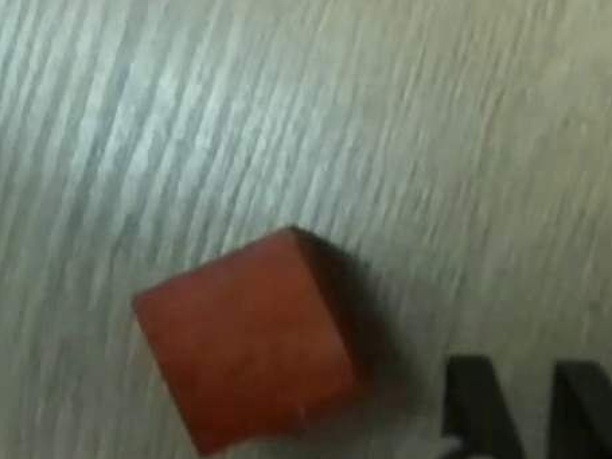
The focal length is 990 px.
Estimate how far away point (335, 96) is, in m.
0.239
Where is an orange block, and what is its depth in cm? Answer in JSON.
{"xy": [240, 321], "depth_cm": 20.4}
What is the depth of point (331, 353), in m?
0.202
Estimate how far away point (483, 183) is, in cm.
23.6
